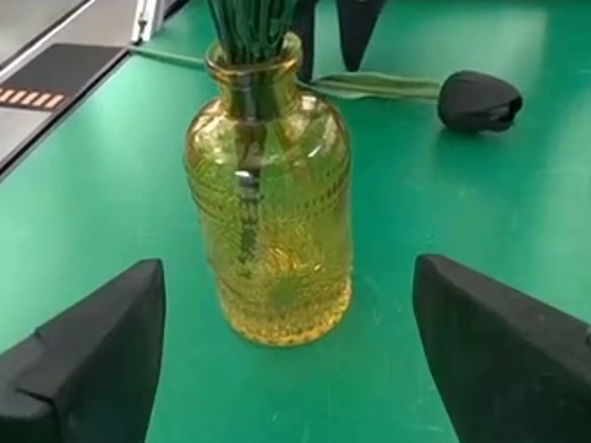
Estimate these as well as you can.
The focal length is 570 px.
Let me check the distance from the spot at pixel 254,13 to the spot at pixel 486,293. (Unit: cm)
11.3

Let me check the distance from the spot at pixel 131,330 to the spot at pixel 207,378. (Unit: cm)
18.2

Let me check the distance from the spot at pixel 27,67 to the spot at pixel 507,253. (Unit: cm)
245.6

